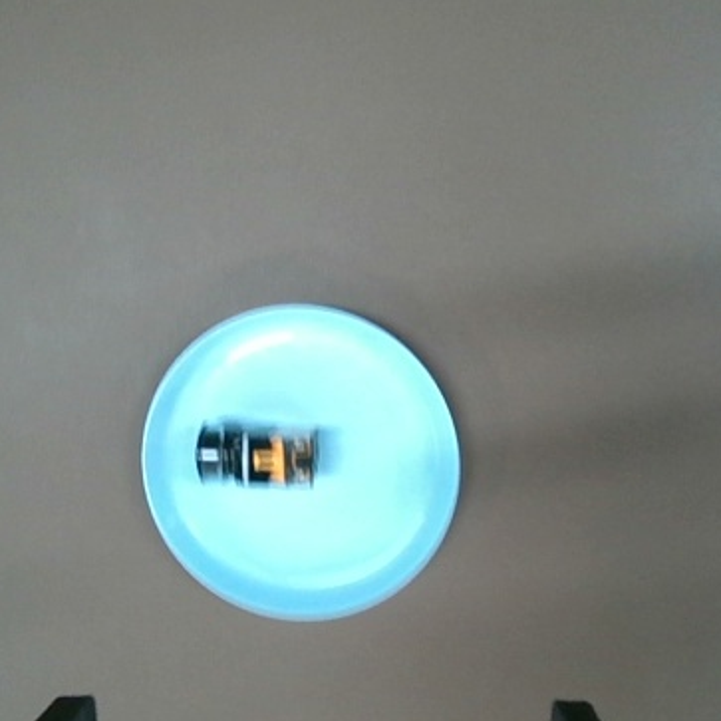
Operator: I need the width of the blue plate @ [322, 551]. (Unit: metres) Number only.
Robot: 0.183
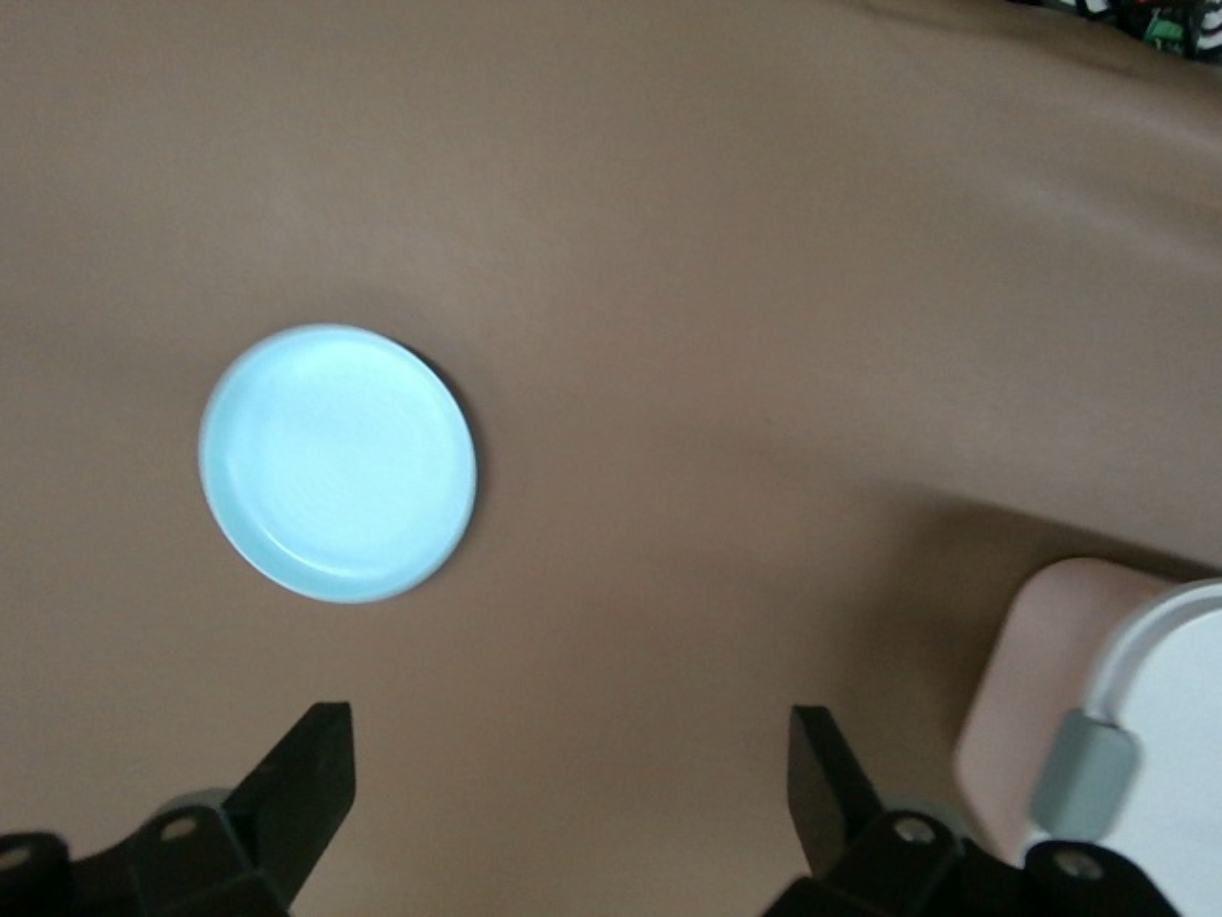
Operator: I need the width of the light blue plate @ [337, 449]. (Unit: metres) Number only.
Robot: 0.188
